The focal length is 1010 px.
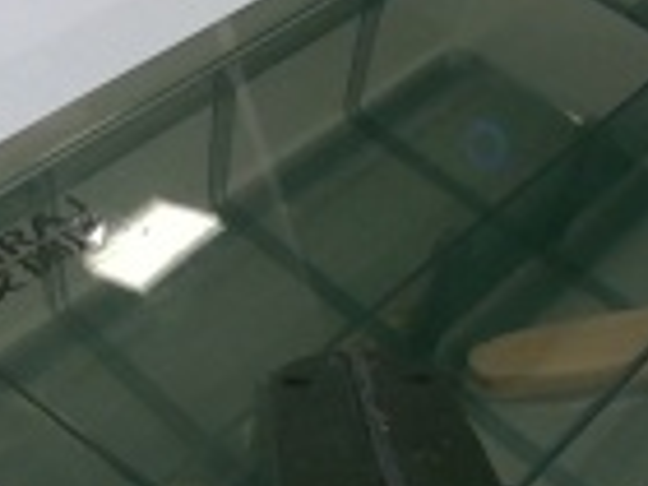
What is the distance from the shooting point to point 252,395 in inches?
8.30

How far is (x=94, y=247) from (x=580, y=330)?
110 mm

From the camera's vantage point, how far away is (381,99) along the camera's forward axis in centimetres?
27.6

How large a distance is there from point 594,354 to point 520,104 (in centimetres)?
8.6

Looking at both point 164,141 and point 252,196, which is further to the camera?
point 252,196

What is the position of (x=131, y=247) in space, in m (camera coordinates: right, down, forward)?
(-0.044, 0.001, 0.229)

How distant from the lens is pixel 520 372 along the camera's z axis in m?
0.22

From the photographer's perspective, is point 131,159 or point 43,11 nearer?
point 131,159

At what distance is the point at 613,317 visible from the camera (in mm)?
234

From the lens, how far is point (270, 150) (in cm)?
25.1

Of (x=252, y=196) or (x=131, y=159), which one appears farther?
(x=252, y=196)

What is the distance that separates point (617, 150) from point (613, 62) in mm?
29

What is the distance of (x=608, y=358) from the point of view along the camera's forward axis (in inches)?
8.81

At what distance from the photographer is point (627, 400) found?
22.1cm

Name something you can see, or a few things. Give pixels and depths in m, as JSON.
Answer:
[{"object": "lid", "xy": [631, 340], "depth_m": 0.229}]

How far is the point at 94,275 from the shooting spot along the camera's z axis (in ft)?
0.74

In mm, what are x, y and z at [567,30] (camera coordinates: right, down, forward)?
(62, -54, 270)

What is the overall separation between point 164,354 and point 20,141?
0.176ft
